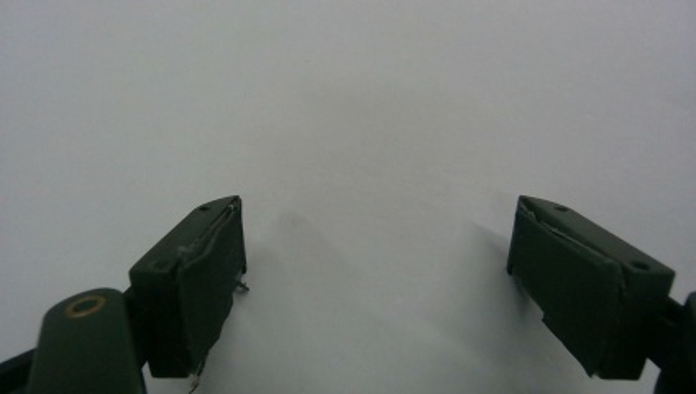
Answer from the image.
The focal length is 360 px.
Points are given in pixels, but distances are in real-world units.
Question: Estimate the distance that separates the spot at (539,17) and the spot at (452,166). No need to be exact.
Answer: 10 centimeters.

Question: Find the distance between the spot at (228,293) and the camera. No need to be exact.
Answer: 8 centimeters.

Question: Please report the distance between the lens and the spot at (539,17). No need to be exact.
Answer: 16 centimeters.

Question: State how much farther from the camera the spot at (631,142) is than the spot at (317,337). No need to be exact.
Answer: 3 centimeters.

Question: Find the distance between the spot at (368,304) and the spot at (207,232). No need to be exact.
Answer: 5 centimeters.

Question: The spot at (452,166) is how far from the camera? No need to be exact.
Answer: 12 centimeters.

